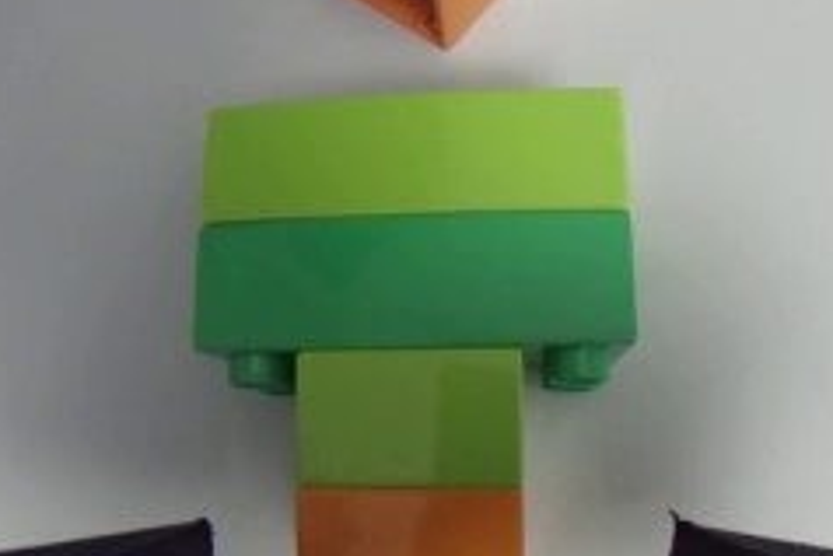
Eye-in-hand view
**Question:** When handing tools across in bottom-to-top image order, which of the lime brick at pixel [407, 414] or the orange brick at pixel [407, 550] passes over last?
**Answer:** the lime brick

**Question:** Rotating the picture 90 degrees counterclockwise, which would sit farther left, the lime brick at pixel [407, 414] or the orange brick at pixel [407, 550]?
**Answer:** the lime brick

